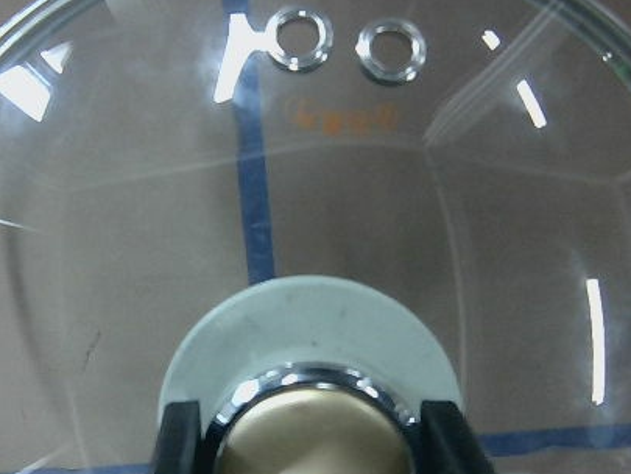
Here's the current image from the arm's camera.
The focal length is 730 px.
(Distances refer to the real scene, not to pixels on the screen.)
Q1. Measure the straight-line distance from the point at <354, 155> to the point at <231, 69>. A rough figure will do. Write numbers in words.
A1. five centimetres

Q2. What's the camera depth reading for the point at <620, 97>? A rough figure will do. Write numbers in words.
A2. twenty-four centimetres

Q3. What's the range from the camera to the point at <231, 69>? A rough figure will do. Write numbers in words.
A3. twenty-five centimetres

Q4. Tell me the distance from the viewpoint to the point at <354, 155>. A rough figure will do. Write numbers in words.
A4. twenty-six centimetres

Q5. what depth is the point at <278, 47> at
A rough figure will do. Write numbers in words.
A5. twenty-five centimetres

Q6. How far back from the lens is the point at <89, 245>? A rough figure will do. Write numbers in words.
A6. twenty-six centimetres

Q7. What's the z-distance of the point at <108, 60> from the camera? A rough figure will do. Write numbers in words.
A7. twenty-four centimetres

